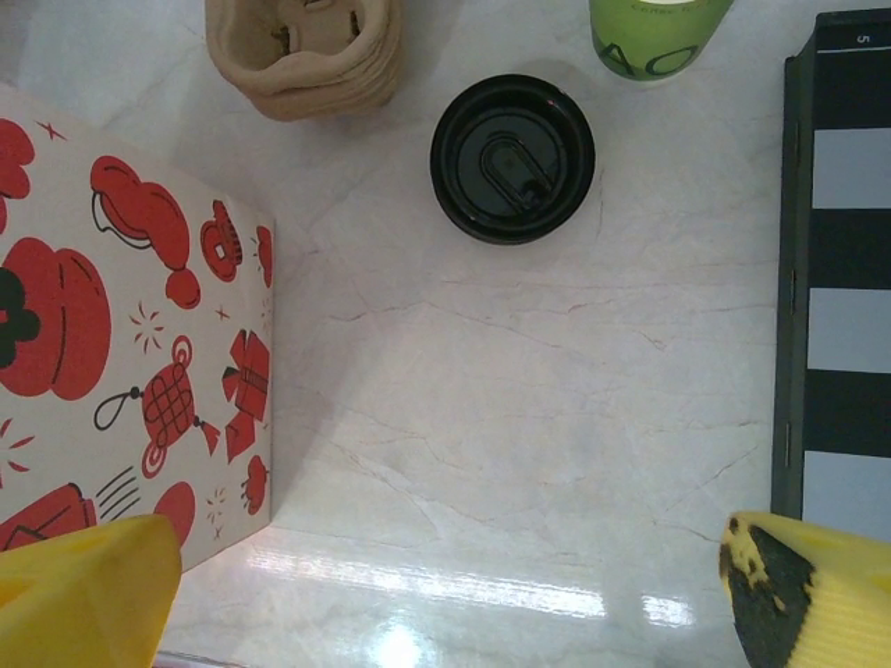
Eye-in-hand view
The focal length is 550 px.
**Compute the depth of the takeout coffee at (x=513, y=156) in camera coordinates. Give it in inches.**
Maybe 12.5 in.

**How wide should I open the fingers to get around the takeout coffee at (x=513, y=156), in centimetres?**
Best guess: 9.2 cm.

